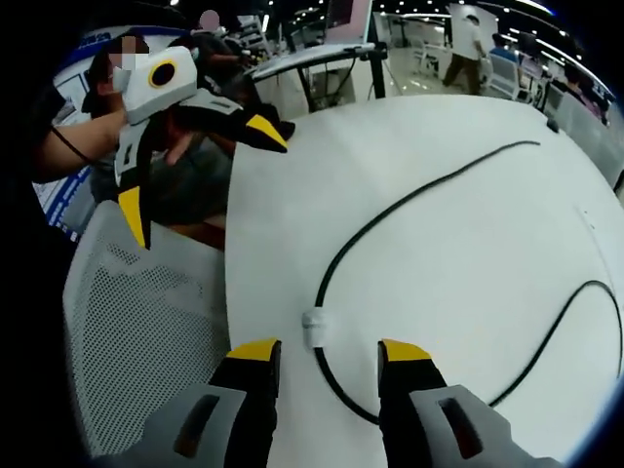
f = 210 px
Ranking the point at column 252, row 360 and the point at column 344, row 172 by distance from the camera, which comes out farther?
The point at column 344, row 172 is the farther one.
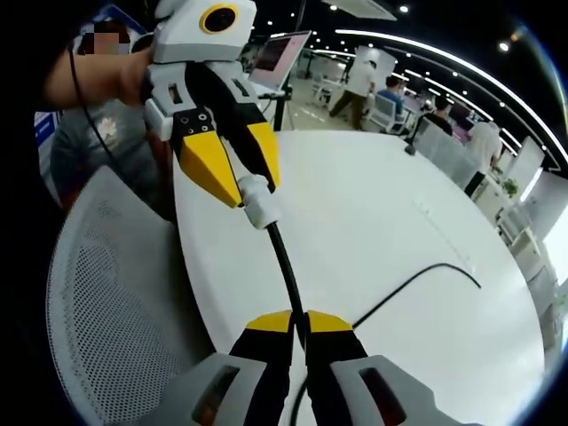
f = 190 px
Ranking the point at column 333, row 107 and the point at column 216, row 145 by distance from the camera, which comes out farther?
The point at column 333, row 107 is the farther one.
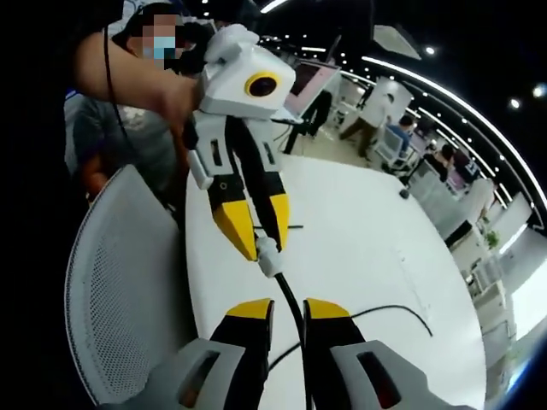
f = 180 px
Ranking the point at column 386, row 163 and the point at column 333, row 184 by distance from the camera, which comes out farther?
The point at column 386, row 163 is the farther one.
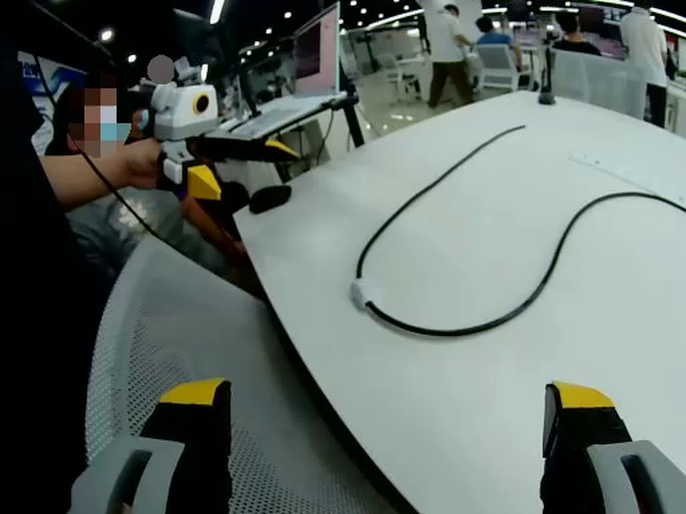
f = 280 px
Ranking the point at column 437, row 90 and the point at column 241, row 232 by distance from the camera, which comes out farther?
The point at column 437, row 90 is the farther one.
